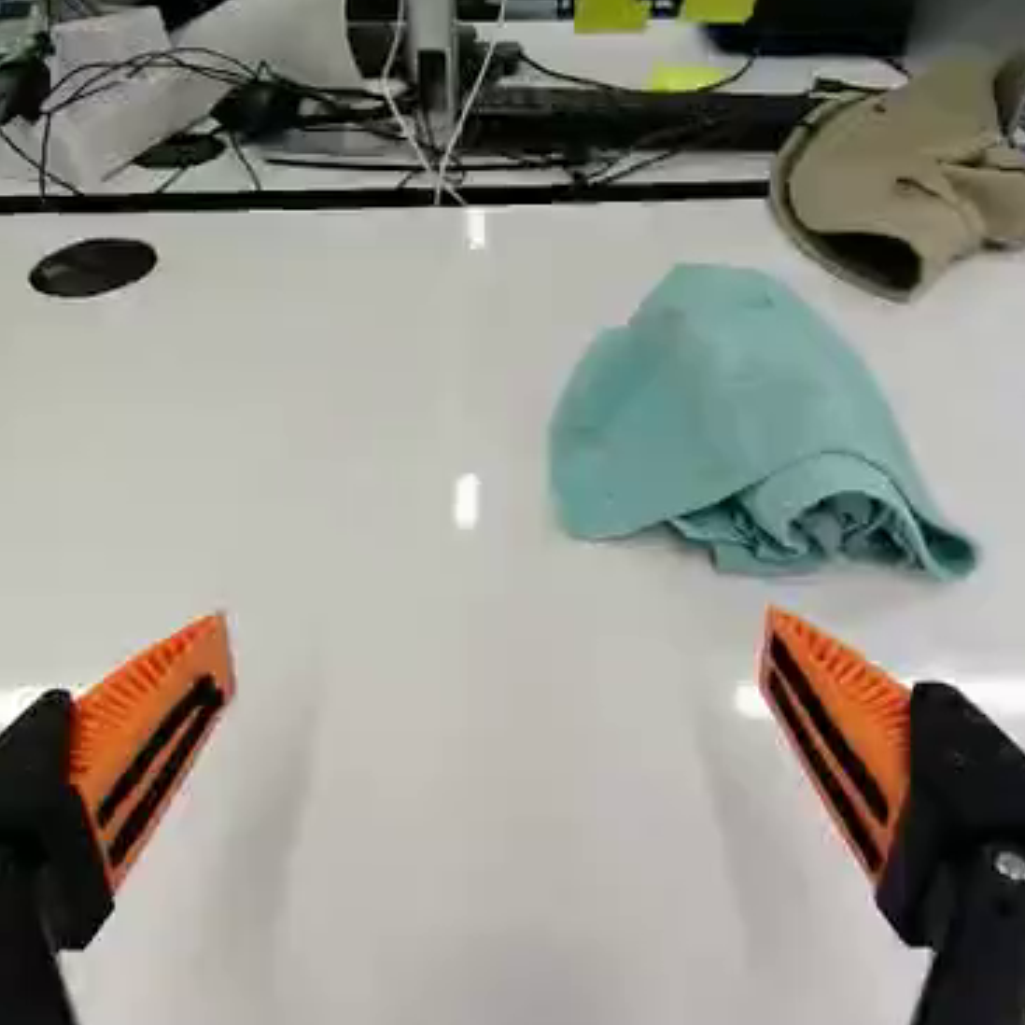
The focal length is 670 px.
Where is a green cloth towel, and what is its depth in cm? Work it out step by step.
Position in the image: (721, 415)
Endpoints: (556, 415), (895, 424)
Span in the image = √((895 − 556)² + (424 − 415)²) = 339 px
True span ≈ 15.7 cm
Distance from the camera = focal length × true span / span in the image = 670 × 15.7 / 339 = 31.0 cm
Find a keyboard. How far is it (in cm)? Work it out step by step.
Position in the image: (513, 116)
Endpoints: (472, 116), (794, 127)
Span in the image = √((794 − 472)² + (127 − 116)²) = 322 px
True span ≈ 29.8 cm
Distance from the camera = focal length × true span / span in the image = 670 × 29.8 / 322 = 62.0 cm
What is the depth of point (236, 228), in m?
0.53
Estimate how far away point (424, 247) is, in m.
0.51
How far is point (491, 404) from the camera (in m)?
0.38
